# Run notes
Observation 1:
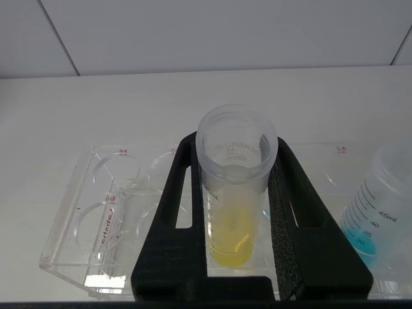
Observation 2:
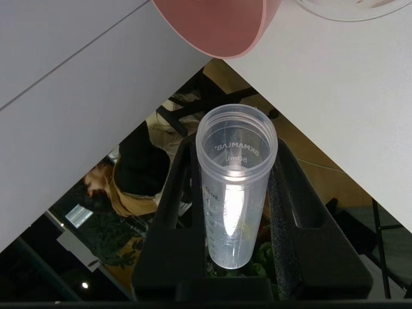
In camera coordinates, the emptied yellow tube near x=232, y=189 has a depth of 11cm.
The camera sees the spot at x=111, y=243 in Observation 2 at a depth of 243cm.
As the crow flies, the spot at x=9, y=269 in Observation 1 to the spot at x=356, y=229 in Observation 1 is 26cm.
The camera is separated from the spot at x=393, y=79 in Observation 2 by 25cm.
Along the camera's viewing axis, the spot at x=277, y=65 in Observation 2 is 35cm out.
